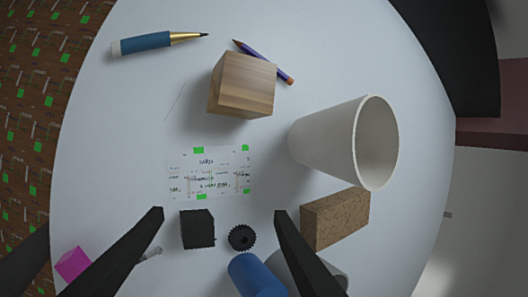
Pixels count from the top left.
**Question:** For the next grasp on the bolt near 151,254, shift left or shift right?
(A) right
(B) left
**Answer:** B

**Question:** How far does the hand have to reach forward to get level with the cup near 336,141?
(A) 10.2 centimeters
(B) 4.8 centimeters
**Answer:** B

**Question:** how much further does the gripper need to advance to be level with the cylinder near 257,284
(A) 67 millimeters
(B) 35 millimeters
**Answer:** B

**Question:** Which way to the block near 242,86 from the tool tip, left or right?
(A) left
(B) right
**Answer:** B

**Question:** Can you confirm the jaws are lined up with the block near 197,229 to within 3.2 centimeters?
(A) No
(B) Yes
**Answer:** A

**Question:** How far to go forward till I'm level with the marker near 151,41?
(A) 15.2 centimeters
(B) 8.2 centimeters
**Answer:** B

